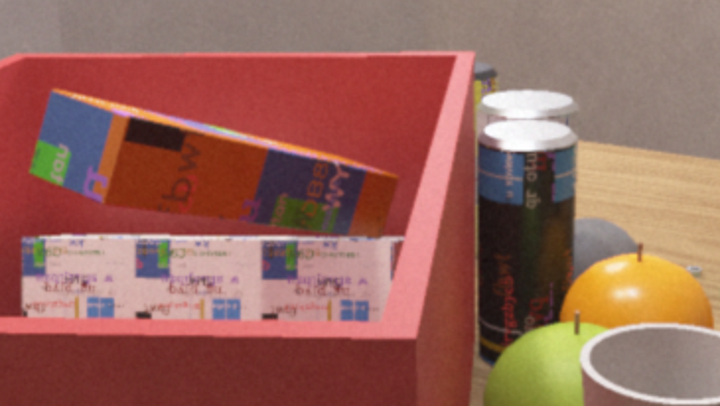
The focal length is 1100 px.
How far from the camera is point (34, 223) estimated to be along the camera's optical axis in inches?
25.33

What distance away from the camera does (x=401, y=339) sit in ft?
0.816

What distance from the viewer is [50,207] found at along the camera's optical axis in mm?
660

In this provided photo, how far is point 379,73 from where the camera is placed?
23.97 inches

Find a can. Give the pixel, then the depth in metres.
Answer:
(523, 229), 0.572 metres

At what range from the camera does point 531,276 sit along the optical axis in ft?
1.902

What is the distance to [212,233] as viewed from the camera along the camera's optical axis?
0.651 m

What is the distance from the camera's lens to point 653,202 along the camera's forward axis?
2.934ft

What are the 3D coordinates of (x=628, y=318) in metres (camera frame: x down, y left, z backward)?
(0.057, -0.132, -0.533)

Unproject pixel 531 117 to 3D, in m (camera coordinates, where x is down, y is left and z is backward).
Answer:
(-0.053, -0.107, -0.681)

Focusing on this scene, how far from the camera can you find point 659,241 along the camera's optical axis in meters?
0.802

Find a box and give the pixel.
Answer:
(204, 170)
